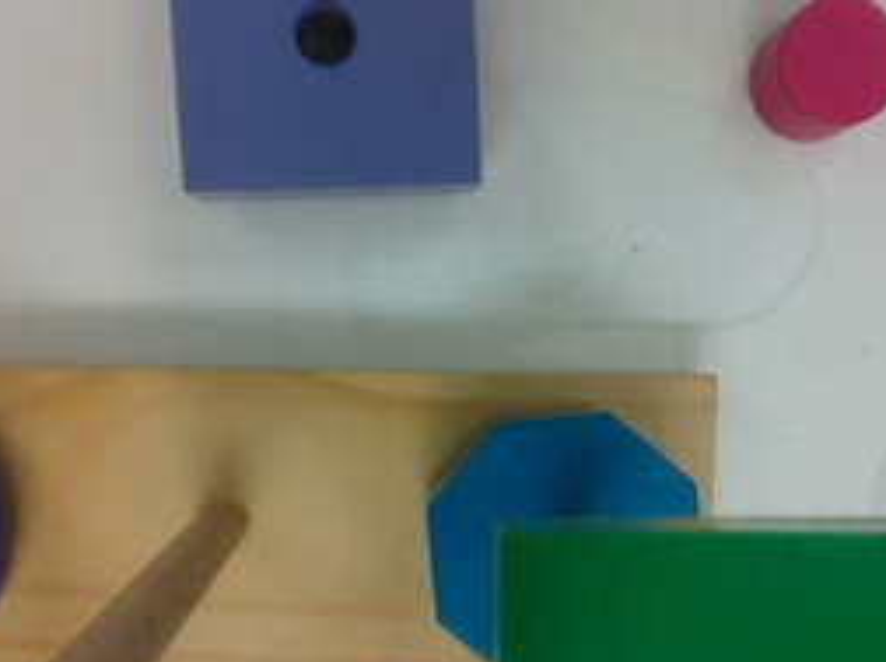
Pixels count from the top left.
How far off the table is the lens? 31.9 centimetres.
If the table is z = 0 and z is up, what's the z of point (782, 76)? 2.4 centimetres.
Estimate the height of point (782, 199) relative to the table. 0.0 centimetres.
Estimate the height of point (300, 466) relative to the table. 1.6 centimetres.
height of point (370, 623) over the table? 1.6 centimetres.
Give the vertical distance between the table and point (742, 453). 0.0 centimetres.
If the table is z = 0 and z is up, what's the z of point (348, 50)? 2.4 centimetres.
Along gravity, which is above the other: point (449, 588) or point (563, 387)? Point (449, 588).
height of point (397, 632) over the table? 1.7 centimetres.
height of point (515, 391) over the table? 1.7 centimetres.
